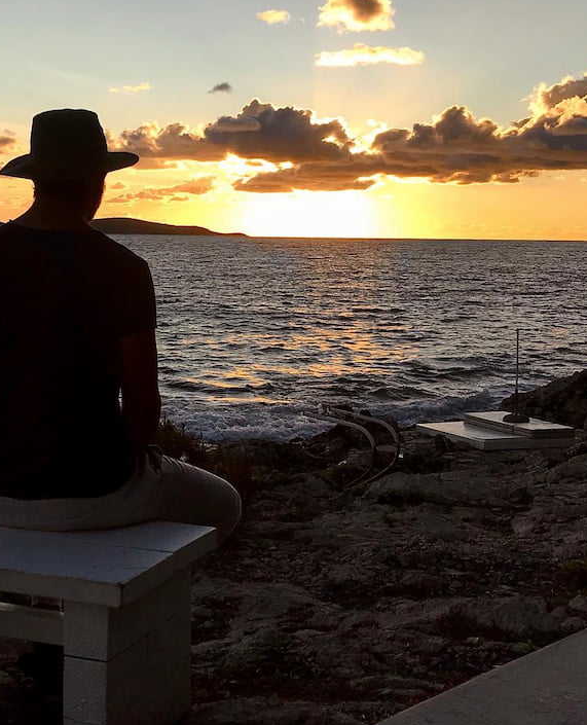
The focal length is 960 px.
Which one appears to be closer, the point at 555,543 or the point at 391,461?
the point at 555,543

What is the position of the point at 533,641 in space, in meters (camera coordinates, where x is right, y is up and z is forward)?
(1.02, -1.19, 4.34)

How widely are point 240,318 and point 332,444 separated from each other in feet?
103

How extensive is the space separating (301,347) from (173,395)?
10882 millimetres

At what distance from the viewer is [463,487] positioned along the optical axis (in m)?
7.89

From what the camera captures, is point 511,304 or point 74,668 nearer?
point 74,668

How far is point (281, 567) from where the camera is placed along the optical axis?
583 centimetres

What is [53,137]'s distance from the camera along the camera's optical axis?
10.2 feet

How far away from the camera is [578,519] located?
675 centimetres

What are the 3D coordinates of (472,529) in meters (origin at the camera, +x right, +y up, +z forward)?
(1.18, -1.10, 6.60)

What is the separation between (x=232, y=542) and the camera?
633cm

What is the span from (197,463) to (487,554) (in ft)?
10.6

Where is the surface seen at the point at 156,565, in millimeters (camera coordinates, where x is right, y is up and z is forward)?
(-401, -588, 2841)

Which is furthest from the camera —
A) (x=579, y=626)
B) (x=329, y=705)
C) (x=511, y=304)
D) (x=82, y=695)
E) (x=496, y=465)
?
(x=511, y=304)

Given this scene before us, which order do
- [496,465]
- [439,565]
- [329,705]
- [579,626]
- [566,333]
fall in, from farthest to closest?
[566,333], [496,465], [439,565], [579,626], [329,705]

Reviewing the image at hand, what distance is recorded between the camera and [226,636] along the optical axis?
4.47m

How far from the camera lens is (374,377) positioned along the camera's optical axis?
23.3 metres

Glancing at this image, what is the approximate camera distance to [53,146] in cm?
311

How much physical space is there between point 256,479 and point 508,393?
13.1 metres

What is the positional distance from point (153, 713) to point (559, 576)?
2.95 m

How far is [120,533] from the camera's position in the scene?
123 inches

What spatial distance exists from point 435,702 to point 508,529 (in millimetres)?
3857

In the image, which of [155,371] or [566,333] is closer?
[155,371]
